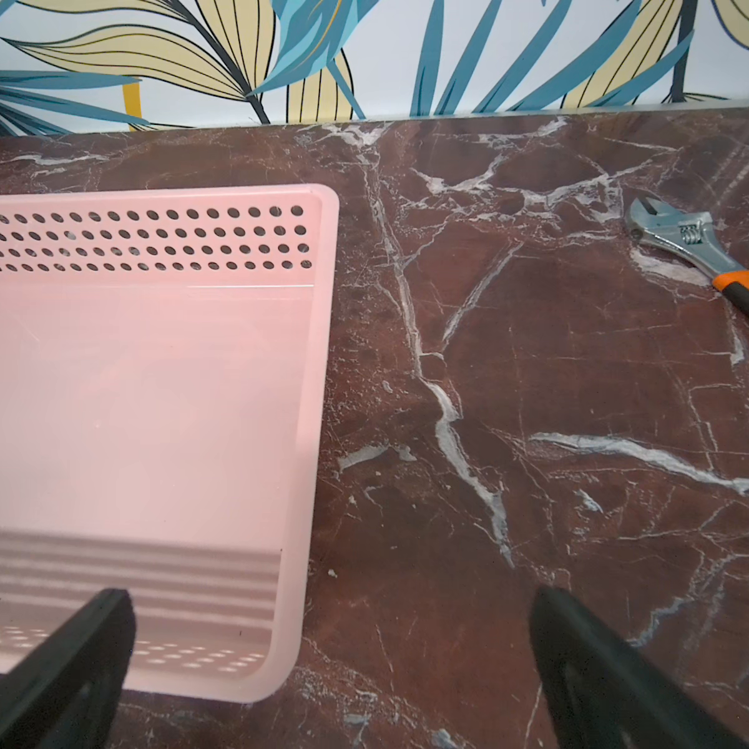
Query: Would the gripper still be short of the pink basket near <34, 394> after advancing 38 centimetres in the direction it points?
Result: no
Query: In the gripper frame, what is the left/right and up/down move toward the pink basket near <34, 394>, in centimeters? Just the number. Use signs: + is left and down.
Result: (22.2, 6.8)
